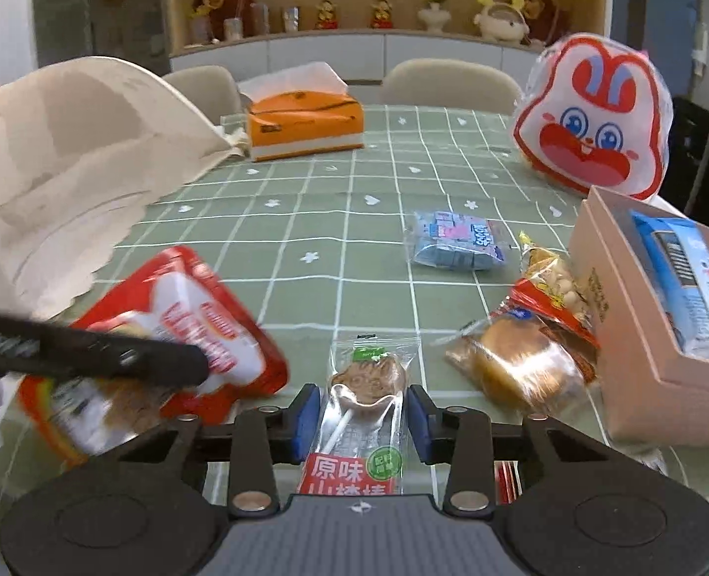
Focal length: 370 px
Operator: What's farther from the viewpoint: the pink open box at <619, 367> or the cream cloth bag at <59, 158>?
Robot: the cream cloth bag
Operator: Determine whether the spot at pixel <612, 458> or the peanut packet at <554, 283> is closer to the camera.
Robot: the spot at pixel <612, 458>
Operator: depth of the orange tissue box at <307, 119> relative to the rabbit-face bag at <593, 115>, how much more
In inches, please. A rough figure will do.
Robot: 4 in
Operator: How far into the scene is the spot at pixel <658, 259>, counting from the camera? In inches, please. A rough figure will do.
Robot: 8 in
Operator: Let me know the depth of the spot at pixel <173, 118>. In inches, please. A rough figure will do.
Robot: 17 in
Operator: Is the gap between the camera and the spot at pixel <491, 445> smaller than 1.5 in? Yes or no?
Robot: no
